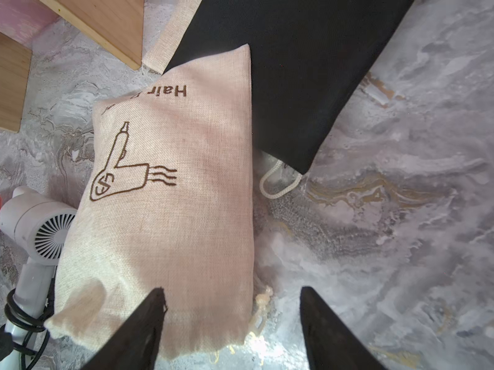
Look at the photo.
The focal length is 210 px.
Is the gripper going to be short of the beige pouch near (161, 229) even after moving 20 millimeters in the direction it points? yes
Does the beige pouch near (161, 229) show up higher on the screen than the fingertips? Yes.
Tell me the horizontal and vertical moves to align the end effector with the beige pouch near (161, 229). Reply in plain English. Roughly 44 millimeters left and 4 millimeters up.
